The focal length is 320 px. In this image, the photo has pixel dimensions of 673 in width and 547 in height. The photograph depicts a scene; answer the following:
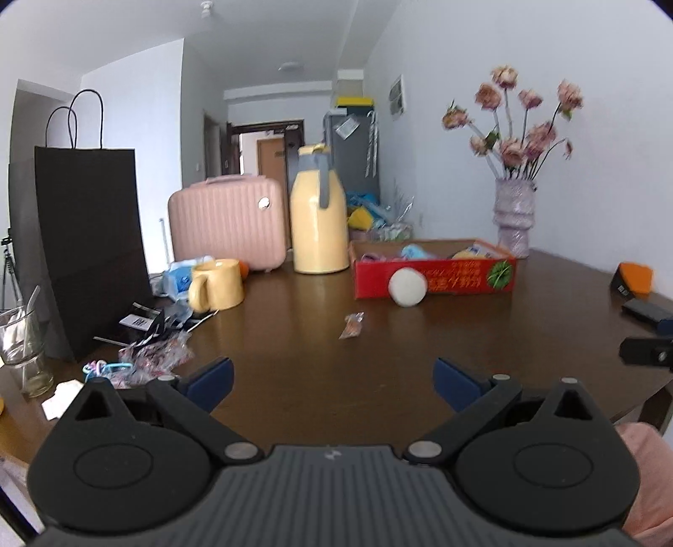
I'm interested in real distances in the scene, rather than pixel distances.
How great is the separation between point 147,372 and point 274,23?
3.289 metres

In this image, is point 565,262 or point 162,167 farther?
point 162,167

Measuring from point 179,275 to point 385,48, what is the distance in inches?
117.86

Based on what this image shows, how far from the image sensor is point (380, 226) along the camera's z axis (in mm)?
2650

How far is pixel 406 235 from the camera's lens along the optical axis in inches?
94.98

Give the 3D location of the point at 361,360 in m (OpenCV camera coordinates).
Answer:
(0.031, 0.096, 0.371)

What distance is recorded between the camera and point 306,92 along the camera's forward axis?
168.08 inches

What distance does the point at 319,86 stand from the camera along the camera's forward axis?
4.165 metres

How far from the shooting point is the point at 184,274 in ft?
1.961

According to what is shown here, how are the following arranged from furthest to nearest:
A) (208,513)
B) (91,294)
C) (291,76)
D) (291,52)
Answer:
(291,76) → (291,52) → (91,294) → (208,513)

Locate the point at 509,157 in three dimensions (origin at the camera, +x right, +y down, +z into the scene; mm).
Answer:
(441, -310, 663)

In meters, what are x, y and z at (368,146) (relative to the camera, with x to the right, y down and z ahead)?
(0.361, -1.465, 3.197)

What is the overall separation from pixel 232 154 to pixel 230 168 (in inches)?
9.45

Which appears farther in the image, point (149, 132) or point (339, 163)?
point (339, 163)

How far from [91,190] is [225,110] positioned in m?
4.790

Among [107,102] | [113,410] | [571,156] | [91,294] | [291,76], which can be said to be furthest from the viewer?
[291,76]

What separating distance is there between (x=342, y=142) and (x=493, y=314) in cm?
311.6

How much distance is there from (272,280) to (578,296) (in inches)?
27.10

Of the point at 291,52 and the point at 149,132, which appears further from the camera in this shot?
the point at 291,52

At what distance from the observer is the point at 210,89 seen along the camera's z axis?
3311 mm

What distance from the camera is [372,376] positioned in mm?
339

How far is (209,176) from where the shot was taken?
148.28 inches

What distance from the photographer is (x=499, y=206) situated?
0.849m
